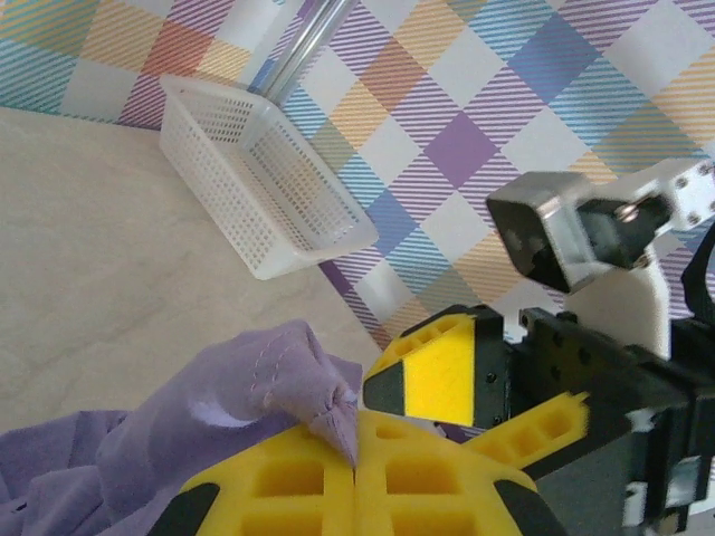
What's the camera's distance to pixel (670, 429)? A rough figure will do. Approximately 13 cm.
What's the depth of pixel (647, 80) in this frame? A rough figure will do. Approximately 56 cm.
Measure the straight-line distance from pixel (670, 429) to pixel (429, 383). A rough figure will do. Approximately 10 cm.
